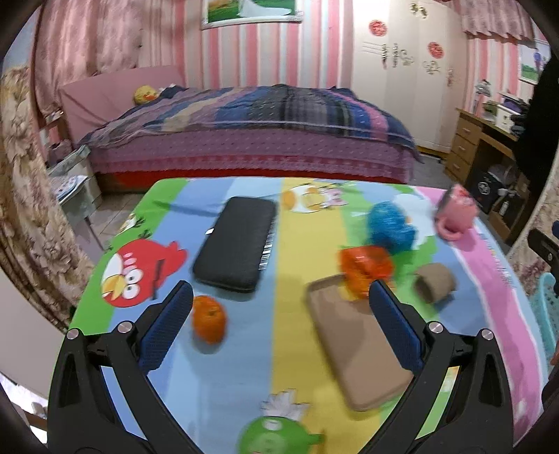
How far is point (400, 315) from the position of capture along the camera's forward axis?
7.5 cm

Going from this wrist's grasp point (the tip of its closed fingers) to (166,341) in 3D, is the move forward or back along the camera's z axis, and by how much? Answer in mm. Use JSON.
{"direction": "back", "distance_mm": 58}

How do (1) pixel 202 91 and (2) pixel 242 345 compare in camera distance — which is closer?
(2) pixel 242 345

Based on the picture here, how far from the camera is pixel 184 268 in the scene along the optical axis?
24.6cm

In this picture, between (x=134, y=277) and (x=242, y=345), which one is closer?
(x=242, y=345)

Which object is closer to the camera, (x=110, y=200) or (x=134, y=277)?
(x=134, y=277)

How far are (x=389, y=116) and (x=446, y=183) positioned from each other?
47.72 inches

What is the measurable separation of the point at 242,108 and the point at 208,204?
83.1 centimetres

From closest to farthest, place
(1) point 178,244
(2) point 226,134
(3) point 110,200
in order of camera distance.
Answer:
(1) point 178,244
(2) point 226,134
(3) point 110,200

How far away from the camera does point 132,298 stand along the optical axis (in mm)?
204

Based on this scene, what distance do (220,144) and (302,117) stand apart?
41.8 centimetres

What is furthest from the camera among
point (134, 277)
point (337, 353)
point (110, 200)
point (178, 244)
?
point (110, 200)

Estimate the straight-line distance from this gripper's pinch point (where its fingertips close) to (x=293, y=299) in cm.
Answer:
10.2

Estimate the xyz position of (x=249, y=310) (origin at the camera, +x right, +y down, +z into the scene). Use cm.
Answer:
(-3.0, 9.0, 20.9)

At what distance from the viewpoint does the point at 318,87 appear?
2416 mm

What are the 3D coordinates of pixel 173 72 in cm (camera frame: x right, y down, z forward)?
(-143.9, -202.5, 214.2)

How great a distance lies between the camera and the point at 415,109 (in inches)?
73.77

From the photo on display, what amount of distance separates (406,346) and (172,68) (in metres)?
3.311

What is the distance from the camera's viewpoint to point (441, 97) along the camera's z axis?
1.693 metres

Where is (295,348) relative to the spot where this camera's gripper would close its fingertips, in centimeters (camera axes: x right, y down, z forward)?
(1.5, 8.3, 4.6)

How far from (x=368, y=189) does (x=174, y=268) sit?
1.139 feet

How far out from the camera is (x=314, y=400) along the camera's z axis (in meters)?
0.135

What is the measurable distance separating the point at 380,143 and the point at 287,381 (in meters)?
1.043

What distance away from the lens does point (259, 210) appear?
30.8 centimetres

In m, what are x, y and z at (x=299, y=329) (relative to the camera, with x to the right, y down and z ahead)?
(0.020, 0.104, 0.192)

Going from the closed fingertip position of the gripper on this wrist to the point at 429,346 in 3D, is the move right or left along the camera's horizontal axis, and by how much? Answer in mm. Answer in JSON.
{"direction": "right", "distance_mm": 55}

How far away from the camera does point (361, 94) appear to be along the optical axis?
189.9cm
